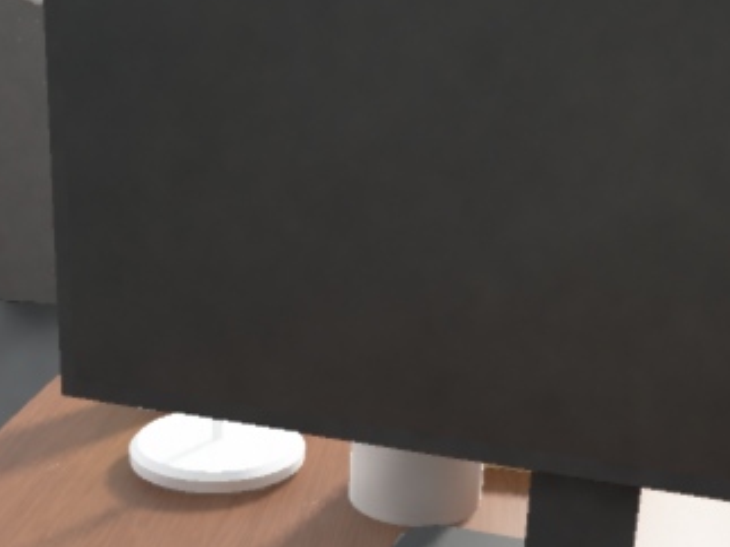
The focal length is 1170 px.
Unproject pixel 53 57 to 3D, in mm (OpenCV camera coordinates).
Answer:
(-154, -107, 600)

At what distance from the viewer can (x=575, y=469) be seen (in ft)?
1.854

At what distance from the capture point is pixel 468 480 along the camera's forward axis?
71.6 cm

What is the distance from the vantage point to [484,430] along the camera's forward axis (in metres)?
0.575

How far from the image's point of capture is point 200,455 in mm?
759

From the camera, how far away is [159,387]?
62.7cm

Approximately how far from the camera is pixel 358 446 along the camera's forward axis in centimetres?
72.2

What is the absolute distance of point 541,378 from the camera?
559 mm

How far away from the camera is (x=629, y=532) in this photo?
574 millimetres

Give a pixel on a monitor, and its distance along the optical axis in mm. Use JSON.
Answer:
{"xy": [713, 190], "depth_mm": 514}
